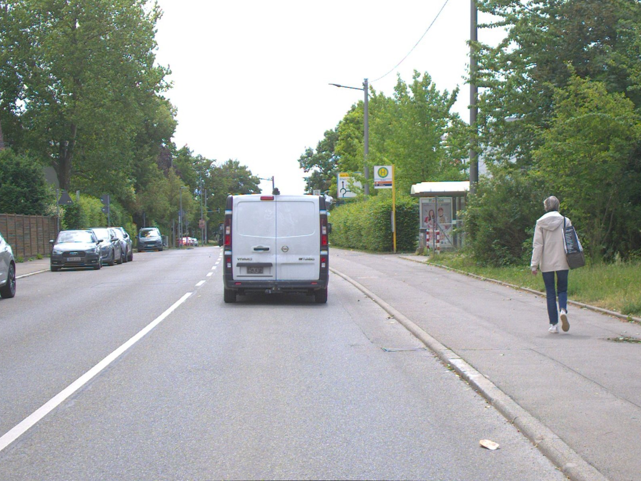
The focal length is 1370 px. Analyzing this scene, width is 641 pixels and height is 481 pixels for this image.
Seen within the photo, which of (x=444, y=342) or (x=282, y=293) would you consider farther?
(x=282, y=293)

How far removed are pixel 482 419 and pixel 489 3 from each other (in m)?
31.2

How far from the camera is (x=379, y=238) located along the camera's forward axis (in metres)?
62.1

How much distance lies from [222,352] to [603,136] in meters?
15.7

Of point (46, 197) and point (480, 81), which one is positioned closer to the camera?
point (480, 81)

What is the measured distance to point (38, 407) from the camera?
1100cm

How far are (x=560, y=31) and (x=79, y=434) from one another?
29822 mm

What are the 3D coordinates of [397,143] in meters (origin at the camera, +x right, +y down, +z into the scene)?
(3.80, -4.78, 68.11)

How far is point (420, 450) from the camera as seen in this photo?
913cm

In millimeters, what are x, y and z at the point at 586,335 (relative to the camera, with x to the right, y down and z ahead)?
(3323, 1176, 17170)

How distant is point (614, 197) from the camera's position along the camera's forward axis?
3416 cm

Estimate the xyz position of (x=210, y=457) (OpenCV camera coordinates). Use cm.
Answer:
(-70, 137, 873)

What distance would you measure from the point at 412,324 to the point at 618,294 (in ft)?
15.2

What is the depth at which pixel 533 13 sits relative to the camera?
35.7 metres

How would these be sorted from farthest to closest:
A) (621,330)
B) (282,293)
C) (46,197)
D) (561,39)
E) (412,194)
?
(46,197)
(412,194)
(561,39)
(282,293)
(621,330)

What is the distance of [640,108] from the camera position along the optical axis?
29099 mm

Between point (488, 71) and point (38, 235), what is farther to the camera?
point (38, 235)

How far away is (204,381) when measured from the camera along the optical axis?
12.7 m

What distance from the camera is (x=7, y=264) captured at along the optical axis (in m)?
27.7

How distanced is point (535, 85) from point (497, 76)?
1.01m

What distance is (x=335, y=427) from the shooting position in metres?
9.99

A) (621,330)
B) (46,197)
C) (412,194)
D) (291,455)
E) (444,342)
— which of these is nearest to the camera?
(291,455)

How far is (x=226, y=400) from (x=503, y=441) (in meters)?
2.78
